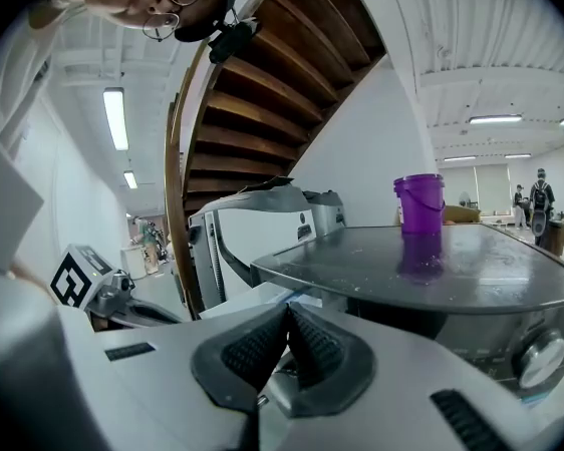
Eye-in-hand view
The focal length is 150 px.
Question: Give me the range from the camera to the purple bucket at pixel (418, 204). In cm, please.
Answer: Roughly 34.0 centimeters.

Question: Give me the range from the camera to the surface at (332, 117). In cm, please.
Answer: Roughly 138.7 centimeters.

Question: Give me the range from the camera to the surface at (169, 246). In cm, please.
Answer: Roughly 162.0 centimeters.

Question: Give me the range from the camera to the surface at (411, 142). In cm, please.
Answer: Roughly 97.7 centimeters.

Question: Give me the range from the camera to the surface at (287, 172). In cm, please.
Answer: Roughly 192.0 centimeters.

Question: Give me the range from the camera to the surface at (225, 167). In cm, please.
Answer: Roughly 140.7 centimeters.

